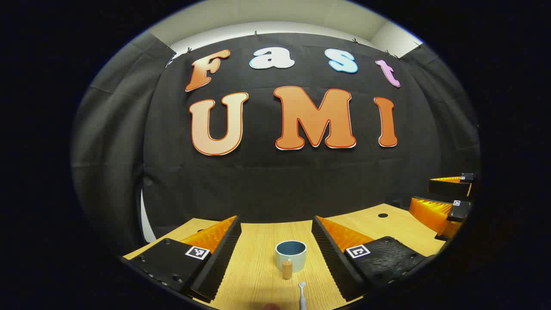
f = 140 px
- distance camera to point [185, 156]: 25.6 inches
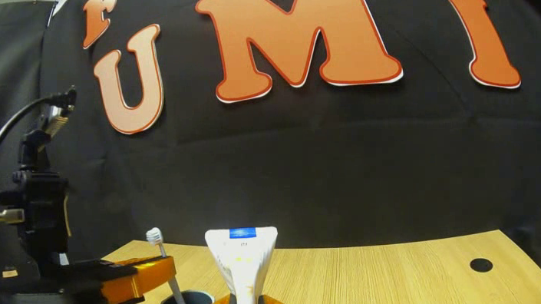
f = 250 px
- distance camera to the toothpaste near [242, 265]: 5.1 inches
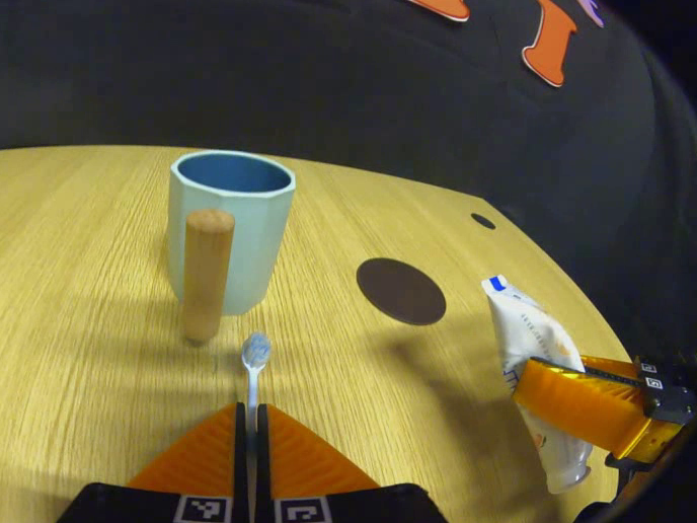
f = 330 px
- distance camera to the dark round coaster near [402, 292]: 11.6 inches
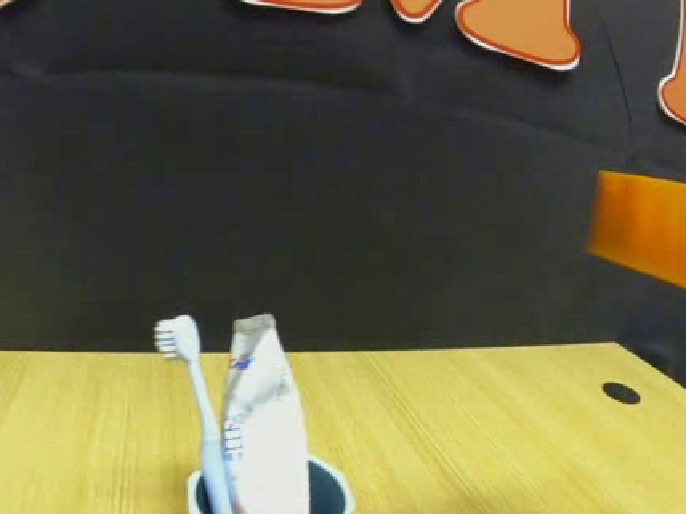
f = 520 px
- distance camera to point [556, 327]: 30.4 inches
